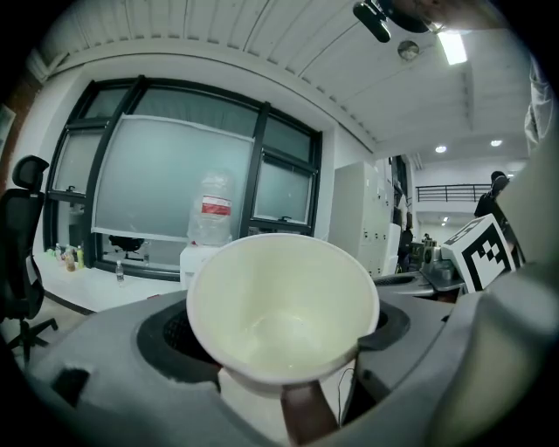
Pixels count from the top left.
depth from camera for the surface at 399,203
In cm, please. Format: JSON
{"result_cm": 206.9}
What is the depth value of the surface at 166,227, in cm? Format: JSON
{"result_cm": 102.9}
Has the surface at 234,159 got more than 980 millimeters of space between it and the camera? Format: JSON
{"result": true}
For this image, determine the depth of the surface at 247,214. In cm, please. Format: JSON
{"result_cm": 132.8}
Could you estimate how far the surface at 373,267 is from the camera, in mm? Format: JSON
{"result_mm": 1352}
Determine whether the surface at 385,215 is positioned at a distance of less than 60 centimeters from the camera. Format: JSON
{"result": false}
